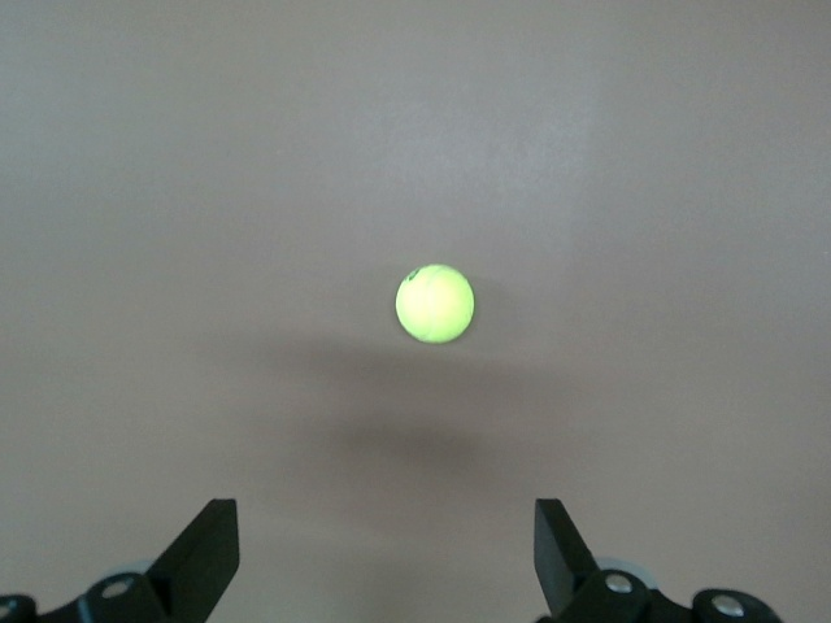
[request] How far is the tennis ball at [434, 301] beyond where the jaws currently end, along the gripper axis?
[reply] 24.2cm
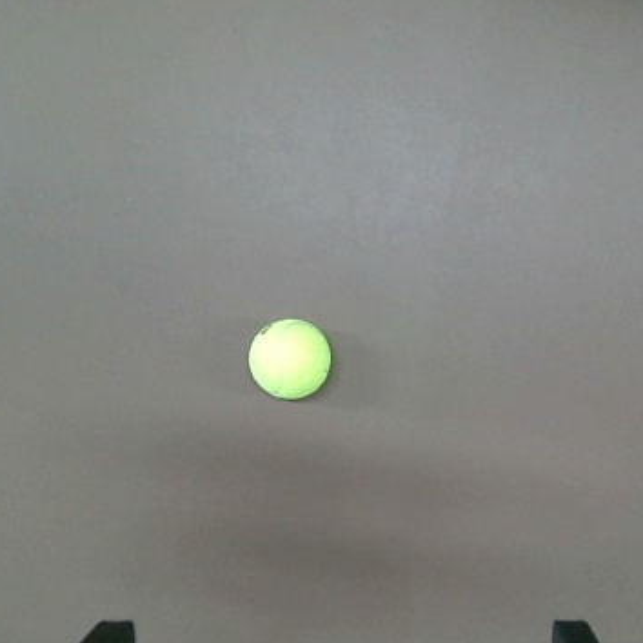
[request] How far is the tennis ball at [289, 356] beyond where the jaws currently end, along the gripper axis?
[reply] 39.7cm
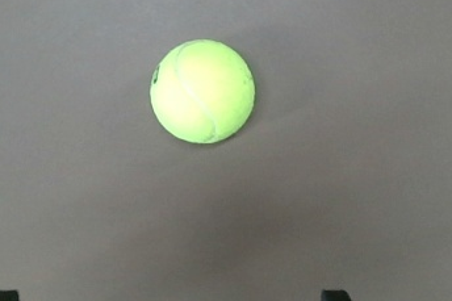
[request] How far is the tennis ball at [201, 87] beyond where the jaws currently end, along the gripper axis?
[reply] 14.0cm
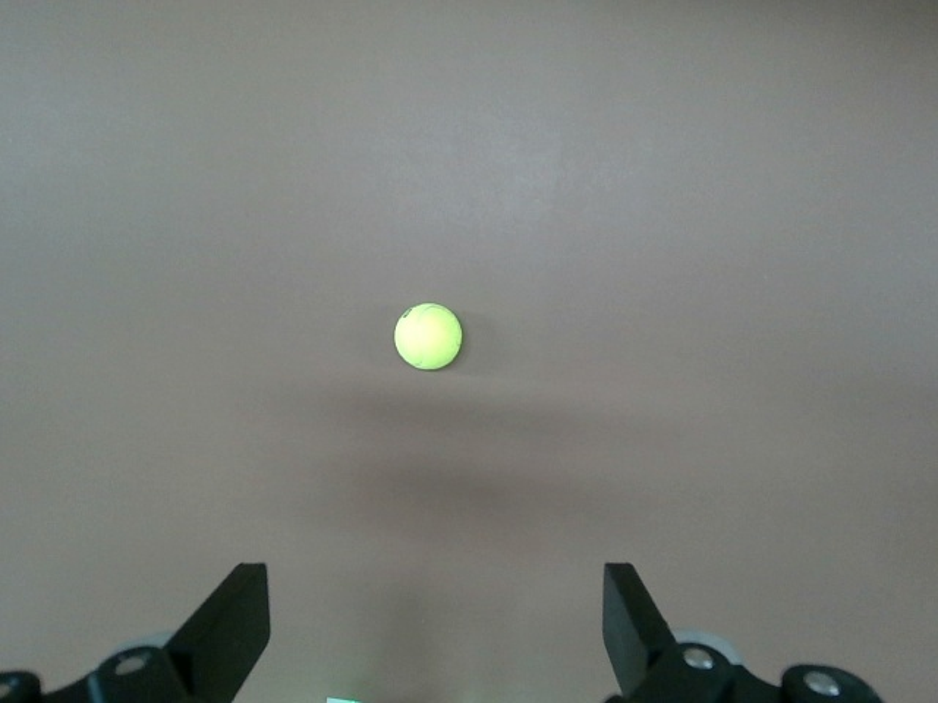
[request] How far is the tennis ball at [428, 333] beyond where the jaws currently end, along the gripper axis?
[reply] 38.4cm
